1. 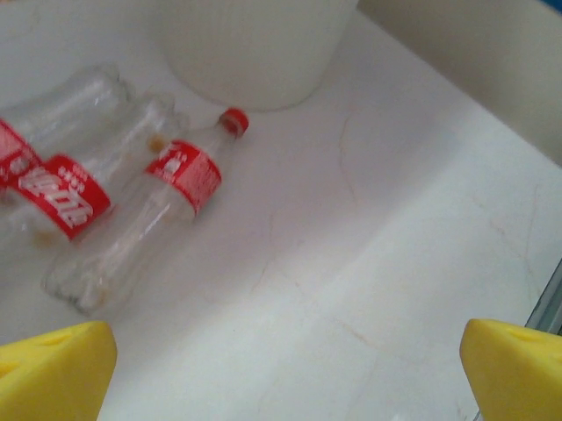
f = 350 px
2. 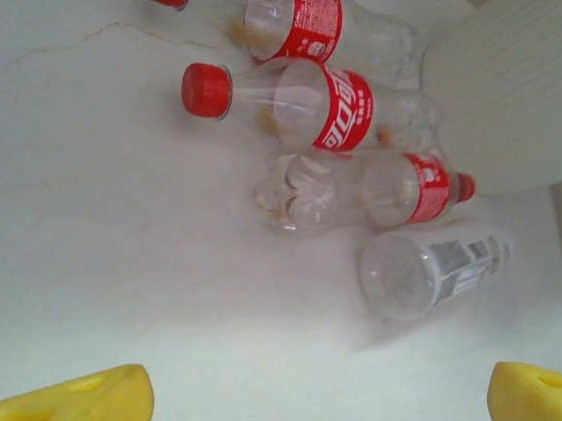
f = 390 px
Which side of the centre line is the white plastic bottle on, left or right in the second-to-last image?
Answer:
left
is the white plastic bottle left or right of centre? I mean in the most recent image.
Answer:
right
